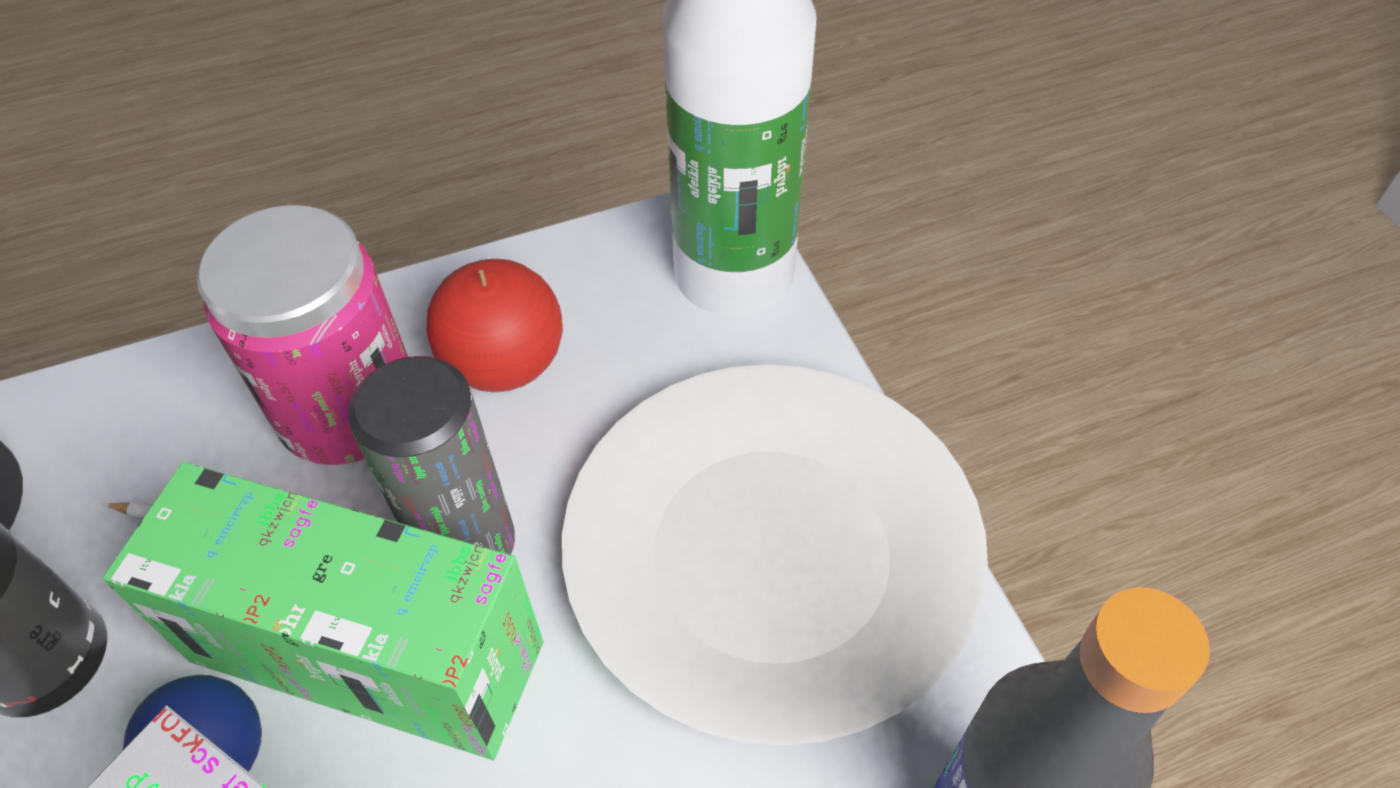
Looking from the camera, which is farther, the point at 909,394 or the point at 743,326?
the point at 909,394

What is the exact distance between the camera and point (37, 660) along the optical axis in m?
0.498

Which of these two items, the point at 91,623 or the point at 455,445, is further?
the point at 91,623

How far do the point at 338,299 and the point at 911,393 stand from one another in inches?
42.35

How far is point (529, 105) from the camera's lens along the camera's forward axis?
184.5 cm

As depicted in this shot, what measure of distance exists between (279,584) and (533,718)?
0.138m

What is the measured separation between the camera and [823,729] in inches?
19.44

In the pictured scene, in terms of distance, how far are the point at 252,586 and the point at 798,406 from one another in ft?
0.969

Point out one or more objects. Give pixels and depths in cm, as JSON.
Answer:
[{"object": "bottle", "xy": [1086, 703], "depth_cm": 31.5}, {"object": "jar", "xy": [299, 322], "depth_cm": 50.8}]

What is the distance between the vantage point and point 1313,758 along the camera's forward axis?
1194 mm

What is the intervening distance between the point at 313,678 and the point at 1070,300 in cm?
133.0

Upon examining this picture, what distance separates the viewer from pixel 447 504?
0.492 meters

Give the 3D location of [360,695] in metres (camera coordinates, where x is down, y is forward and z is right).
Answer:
(0.135, 0.486, -0.152)

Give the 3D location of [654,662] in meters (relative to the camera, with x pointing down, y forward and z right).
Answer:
(0.129, 0.520, -0.022)

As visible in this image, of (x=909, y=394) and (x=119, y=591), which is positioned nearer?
(x=119, y=591)

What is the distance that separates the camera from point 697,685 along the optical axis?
1.689ft

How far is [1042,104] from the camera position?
6.001 ft

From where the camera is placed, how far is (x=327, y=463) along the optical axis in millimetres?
597
